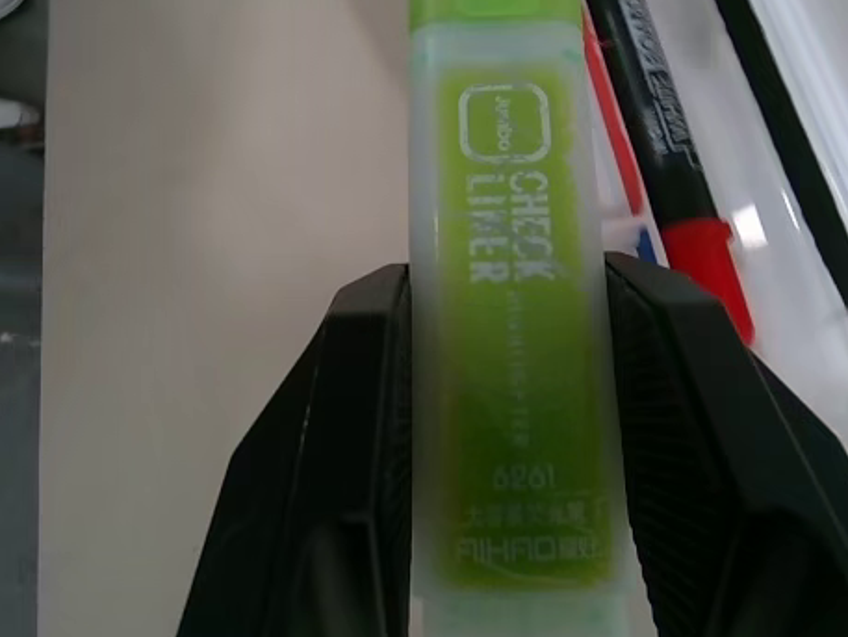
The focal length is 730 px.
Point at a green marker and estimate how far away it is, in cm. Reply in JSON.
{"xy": [518, 509], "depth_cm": 7.9}
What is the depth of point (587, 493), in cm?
7.9
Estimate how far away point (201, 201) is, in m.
0.20
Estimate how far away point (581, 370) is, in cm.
8.2
